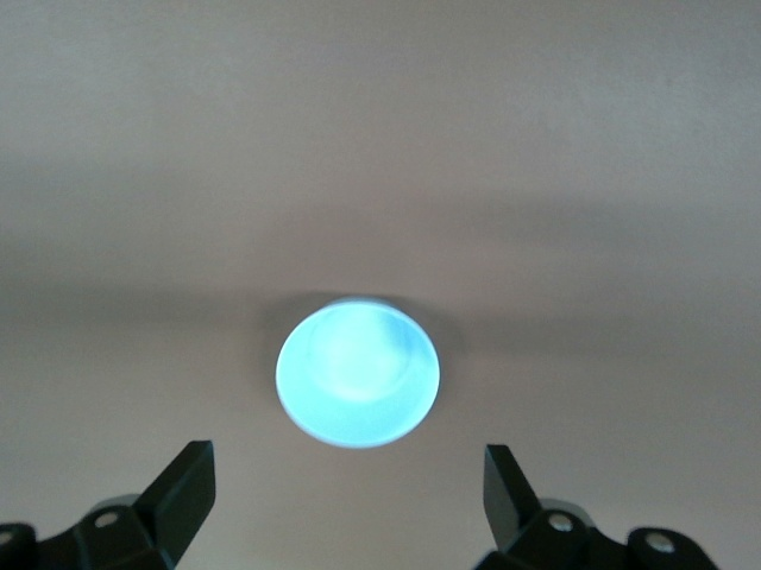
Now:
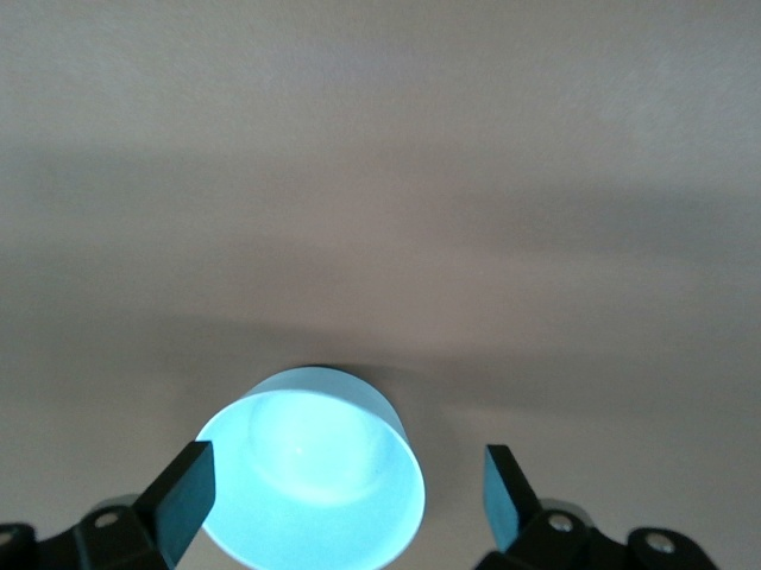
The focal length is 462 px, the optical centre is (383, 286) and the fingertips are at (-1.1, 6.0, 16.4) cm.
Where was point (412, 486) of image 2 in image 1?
[427, 375]
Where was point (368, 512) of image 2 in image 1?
[392, 403]
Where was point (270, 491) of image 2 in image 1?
[322, 392]
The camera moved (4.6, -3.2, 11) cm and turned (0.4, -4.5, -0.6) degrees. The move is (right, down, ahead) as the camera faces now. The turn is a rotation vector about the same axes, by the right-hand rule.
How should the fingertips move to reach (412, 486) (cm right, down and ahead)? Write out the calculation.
In image 1: (427, 375)
Lens distortion: small
Corrected for the turn = (427, 375) rotated by (-0.4, 4.5, 0.6) degrees = (463, 380)
Disparity in y = 380 - 486 = -106 px
Pixels from centre = 380 - 286 = 94 px
Depth = (focal length * move down - pixels from centre * move ahead) / disparity = (462 * (-3.2) - 94 * 11) / (-106) = (-1478.4 - 1034) / (-106) = -2512.4 / (-106) = 23.7 cm
Right of the camera = (x - centre x) * depth / focal length = (412 - 383) * 23.7 / 462 = 1.5 cm
Down from the camera = (y - centre y) * depth / focal length = (486 - 286) * 23.7 / 462 = 10.3 cm
Offset = (right, down, depth) - fingertips = (1.5, 10.3, 23.7) - (-1.1, 6.0, 16.4) = (2.6, 4.3, 7.3) cm
Would closing now pinch that exact spot? no
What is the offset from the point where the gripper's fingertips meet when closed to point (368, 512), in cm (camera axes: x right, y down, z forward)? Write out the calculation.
In image 1: (392, 403)
Lens distortion: small
Corrected for the turn = (392, 403) rotated by (-0.4, 4.5, 0.6) degrees = (427, 407)
Disparity in y = 407 - 512 = -105 px
Pixels from centre = 407 - 286 = 121 px
Depth = (focal length * move down - pixels from centre * move ahead) / disparity = (462 * (-3.2) - 121 * 11) / (-105) = (-1478.4 - 1331) / (-105) = -2809.4 / (-105) = 26.8 cm
Right of the camera = (x - centre x) * depth / focal length = (368 - 383) * 26.8 / 462 = -0.9 cm
Down from the camera = (y - centre y) * depth / focal length = (512 - 286) * 26.8 / 462 = 13.1 cm
Offset = (right, down, depth) - fingertips = (-0.9, 13.1, 26.8) - (-1.1, 6.0, 16.4) = (0.2, 7.1, 10.4) cm
Would closing now pinch that exact spot? no
